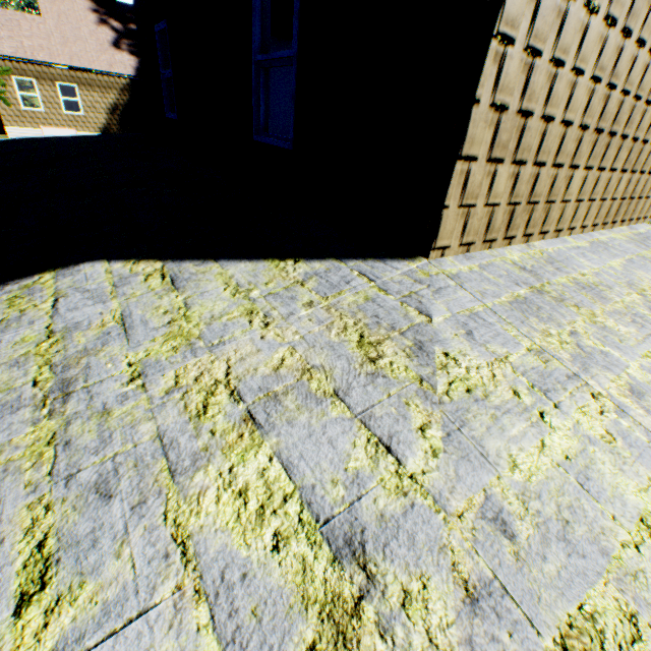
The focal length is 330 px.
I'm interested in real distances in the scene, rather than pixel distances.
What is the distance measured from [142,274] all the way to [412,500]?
2.37m

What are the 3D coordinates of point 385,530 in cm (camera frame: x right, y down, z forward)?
(19, 64, 102)

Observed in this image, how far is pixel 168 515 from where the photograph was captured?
1.09 m

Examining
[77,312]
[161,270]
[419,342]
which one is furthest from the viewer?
[161,270]

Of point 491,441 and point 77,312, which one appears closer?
point 491,441

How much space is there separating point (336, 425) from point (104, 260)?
8.17ft

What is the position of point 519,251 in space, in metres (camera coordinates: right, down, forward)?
(1.73, -0.66, 2.91)

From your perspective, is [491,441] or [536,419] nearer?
[491,441]

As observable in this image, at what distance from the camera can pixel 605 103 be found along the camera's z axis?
2676 mm

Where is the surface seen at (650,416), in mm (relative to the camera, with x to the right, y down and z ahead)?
(1614, 452, 1616)

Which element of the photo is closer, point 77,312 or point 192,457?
point 192,457

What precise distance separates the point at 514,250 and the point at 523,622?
275 cm

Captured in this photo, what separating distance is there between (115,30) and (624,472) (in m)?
32.8

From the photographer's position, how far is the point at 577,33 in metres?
2.07

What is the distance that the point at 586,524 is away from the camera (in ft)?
3.68

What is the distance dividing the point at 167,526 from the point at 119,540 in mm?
145

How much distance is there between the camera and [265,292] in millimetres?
2154

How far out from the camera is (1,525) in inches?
43.1

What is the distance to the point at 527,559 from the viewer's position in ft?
3.27

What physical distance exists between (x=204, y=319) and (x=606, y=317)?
9.01ft

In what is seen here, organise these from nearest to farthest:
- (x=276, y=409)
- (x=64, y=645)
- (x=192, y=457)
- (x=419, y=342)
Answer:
(x=64, y=645) < (x=192, y=457) < (x=276, y=409) < (x=419, y=342)

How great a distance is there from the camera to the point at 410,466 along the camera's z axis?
118cm

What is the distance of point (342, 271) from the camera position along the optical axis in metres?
2.32
